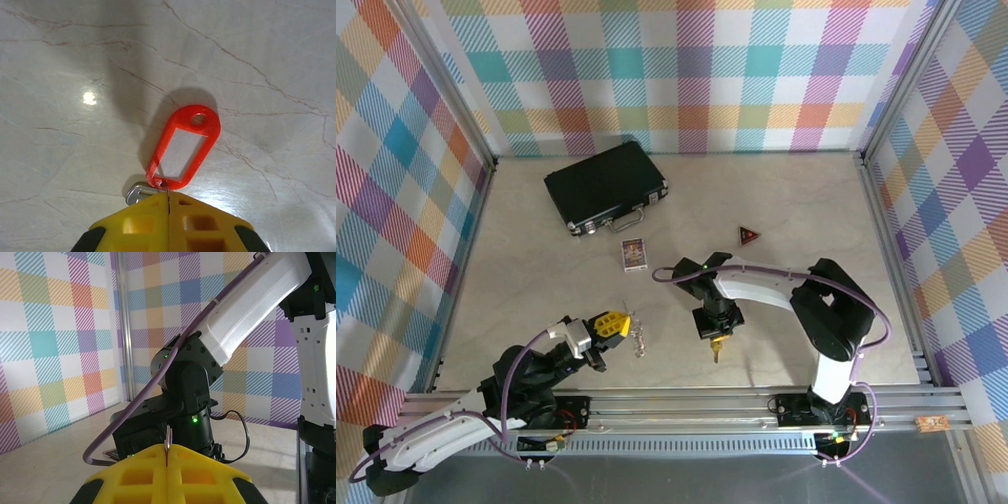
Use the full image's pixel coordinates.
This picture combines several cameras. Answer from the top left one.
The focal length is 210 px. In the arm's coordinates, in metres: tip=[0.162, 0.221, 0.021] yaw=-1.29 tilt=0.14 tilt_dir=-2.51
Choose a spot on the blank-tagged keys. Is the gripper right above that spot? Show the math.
Blank-tagged keys: pixel (181, 150)
Where the gripper would land: (167, 183)
Offset right in the image: about 0.006 m
Offset up in the image: about 0.021 m
Image right, in the arm's axes = (cos(yaw), sin(yaw)) = (cos(-1.29), sin(-1.29)) = (0.277, -0.961)
Image up, in the arm's axes = (-sin(yaw), cos(yaw)) = (0.961, 0.277)
Move = offset right * image right + offset up * image up = 0.006 * (0.277, -0.961) + 0.021 * (0.961, 0.277) = (0.022, 0.000) m
Goal = tip + move = (0.162, 0.221) + (0.022, 0.000) = (0.184, 0.221) m
Length of the move = sqrt(0.022^2 + 0.000^2) = 0.022 m
Lined up (within 0.02 m)? 0.022 >= 0.02, so no
